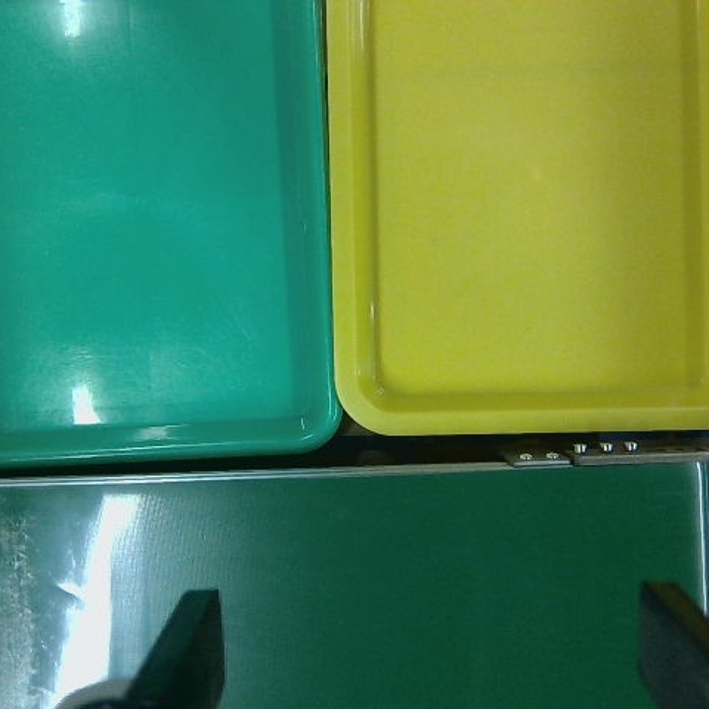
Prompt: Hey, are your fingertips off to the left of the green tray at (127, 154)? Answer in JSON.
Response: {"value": false}

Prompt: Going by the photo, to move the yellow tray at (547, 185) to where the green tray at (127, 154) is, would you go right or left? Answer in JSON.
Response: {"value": "left"}

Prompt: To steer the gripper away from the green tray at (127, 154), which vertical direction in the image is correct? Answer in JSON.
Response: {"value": "down"}

